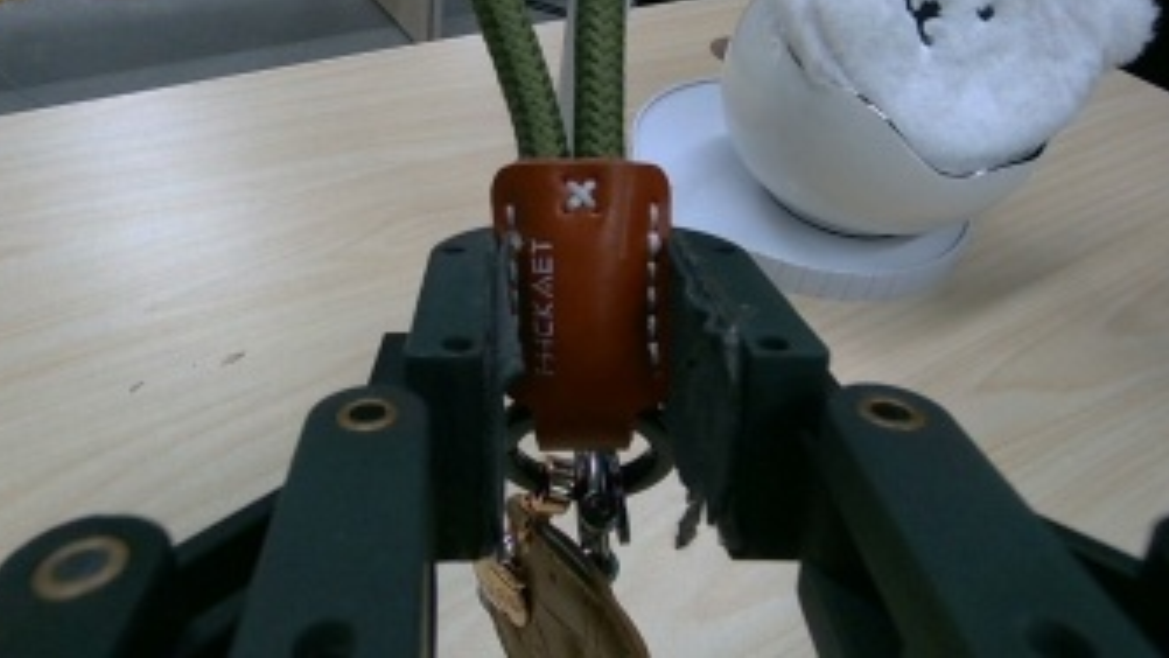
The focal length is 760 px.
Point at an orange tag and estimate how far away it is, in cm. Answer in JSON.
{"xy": [579, 211], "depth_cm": 9.4}
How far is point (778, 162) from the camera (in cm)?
31.6
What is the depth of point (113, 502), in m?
0.229
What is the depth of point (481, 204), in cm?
35.4
